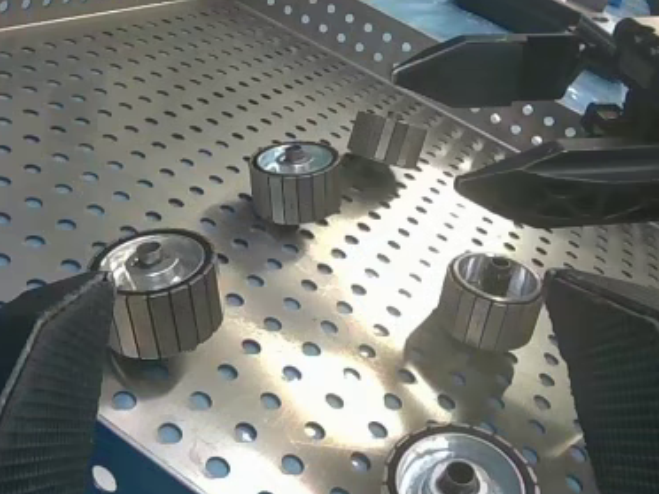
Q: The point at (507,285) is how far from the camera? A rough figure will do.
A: 26 cm
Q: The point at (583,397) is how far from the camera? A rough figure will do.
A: 10 cm
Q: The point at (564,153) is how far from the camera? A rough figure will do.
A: 21 cm
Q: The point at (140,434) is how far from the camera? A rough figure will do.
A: 17 cm
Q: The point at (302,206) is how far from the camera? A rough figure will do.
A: 26 cm
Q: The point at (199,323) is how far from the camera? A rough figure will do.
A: 19 cm
